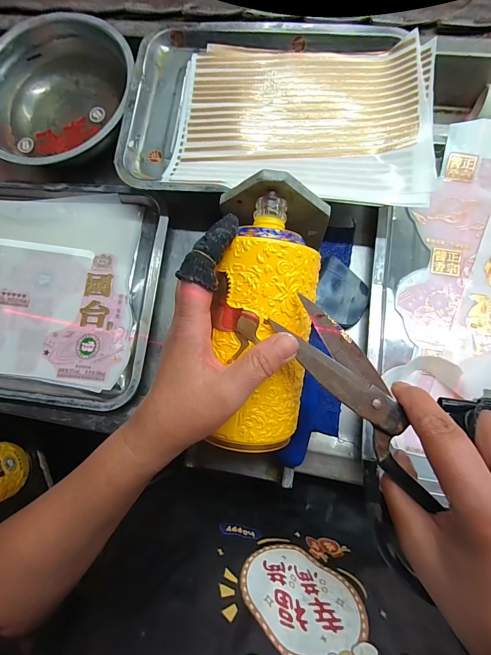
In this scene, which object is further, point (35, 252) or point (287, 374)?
point (35, 252)

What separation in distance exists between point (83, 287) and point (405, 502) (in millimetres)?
372

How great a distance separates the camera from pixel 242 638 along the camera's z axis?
0.176 metres

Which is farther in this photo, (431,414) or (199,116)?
(199,116)

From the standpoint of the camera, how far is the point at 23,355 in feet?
1.174

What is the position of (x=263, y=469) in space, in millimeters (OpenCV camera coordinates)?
(18, 137, 303)

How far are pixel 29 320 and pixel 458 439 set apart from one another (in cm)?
42.0

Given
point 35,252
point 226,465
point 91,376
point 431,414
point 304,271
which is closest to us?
point 431,414

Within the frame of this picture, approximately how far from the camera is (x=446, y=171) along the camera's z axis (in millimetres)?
351

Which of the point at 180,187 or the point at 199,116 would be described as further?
the point at 199,116

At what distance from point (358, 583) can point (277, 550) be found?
0.063 m

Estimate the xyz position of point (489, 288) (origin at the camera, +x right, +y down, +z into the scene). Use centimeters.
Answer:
(25.7, -4.1, 32.8)

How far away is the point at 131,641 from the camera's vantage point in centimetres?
16.5

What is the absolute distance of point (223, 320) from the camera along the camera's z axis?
22.3 centimetres

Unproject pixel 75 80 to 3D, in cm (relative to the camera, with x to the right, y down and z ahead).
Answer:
(-22.7, -33.0, 41.8)

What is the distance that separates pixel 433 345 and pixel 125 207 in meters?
0.380

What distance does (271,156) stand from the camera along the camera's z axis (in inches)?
12.78

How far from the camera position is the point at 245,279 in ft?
0.700

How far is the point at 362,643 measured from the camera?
193 millimetres

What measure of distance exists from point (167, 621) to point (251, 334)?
0.170 metres

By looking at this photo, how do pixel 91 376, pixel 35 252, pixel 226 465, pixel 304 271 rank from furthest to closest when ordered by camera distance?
1. pixel 35 252
2. pixel 91 376
3. pixel 226 465
4. pixel 304 271

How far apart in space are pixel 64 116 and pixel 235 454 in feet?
1.561

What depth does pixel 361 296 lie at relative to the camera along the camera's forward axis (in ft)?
1.086
